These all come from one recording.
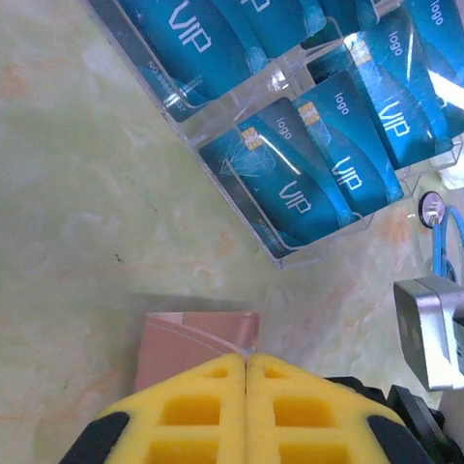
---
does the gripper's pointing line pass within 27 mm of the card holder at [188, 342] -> no
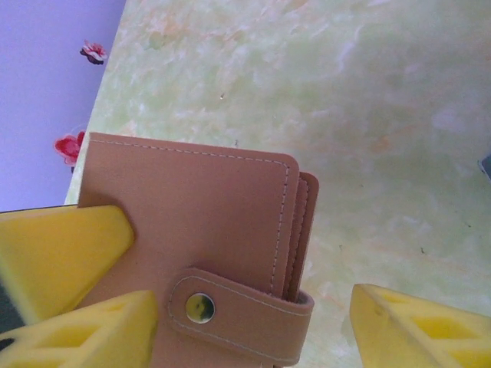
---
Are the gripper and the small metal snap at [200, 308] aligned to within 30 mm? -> yes
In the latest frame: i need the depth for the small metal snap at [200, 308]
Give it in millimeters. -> 97 mm
